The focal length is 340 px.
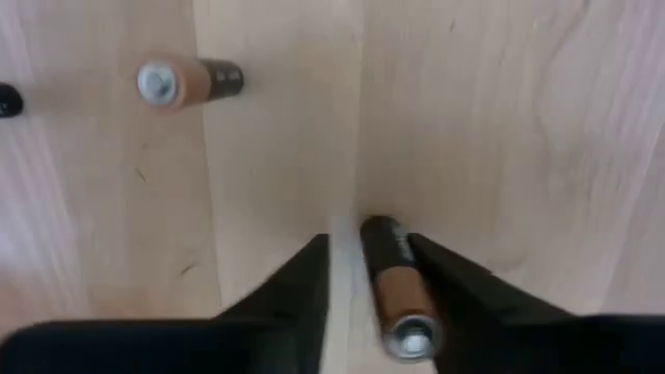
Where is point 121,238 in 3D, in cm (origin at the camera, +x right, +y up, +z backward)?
(-7.1, -1.7, -11.2)

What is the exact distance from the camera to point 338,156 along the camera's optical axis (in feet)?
0.338

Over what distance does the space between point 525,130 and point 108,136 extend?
12.5 centimetres

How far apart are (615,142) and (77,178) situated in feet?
0.547

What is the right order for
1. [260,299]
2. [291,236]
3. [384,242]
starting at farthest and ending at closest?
1. [291,236]
2. [384,242]
3. [260,299]

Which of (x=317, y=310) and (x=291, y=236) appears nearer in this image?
(x=317, y=310)

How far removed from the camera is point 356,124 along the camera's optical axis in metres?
0.100

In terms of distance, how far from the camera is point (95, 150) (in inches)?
4.05

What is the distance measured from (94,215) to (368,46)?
102 mm

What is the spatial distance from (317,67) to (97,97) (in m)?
0.065

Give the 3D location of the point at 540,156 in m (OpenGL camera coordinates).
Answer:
(0.063, 0.010, -0.103)

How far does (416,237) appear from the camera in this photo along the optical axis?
0.333ft

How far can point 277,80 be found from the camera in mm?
96

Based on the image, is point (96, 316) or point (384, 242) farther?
point (96, 316)

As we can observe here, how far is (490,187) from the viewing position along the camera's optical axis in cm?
10.6

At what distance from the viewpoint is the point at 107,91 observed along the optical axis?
3.84 inches

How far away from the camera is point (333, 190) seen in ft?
0.349

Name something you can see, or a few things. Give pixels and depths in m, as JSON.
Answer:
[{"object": "upright dark battery", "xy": [400, 301], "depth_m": 0.068}]
